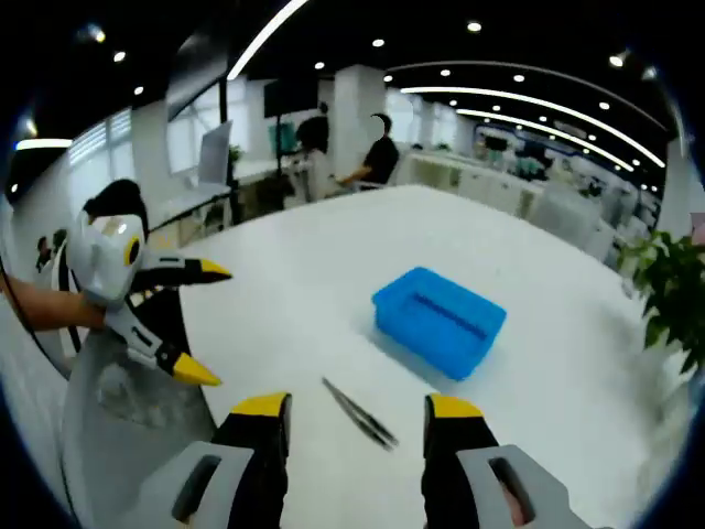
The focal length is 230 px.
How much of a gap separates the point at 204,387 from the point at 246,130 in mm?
4297

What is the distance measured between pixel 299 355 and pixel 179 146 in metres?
4.48

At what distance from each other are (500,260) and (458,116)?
6467 mm

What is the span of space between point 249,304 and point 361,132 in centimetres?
395.0

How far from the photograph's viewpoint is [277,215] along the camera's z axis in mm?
755

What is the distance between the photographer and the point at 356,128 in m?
3.27

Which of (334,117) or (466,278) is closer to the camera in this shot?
(466,278)

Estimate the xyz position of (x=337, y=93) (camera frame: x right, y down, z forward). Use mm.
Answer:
(-306, -3314, 3102)

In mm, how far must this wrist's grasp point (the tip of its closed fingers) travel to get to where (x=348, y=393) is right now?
150

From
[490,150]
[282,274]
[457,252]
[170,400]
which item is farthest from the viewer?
[490,150]

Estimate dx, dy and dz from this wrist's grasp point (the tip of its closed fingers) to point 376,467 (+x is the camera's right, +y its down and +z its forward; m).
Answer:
(0.017, 0.126, 0.055)

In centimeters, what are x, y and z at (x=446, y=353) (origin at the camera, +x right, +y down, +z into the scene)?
(10.9, 8.5, 25.5)

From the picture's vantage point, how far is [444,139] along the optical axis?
496.3cm

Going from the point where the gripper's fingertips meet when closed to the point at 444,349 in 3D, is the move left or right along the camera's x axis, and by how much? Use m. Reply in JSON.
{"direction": "right", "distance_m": 0.102}

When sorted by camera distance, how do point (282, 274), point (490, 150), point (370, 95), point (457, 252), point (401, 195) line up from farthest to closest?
point (490, 150) → point (370, 95) → point (401, 195) → point (457, 252) → point (282, 274)

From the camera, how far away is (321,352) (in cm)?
30.7

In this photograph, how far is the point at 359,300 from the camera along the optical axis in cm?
39.7

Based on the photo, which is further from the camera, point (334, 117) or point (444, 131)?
point (444, 131)

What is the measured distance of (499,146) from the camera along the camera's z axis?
357.1cm

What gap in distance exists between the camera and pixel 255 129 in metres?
3.16

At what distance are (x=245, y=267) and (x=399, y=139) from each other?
215.13 inches

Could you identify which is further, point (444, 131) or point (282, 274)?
point (444, 131)

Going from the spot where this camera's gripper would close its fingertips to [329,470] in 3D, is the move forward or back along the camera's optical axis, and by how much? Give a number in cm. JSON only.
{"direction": "forward", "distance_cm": 5.3}

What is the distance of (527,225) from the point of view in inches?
30.25

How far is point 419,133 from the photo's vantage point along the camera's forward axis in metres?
4.80

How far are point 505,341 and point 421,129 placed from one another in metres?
6.06

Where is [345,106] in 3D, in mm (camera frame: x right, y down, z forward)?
(-165, -2995, 3158)
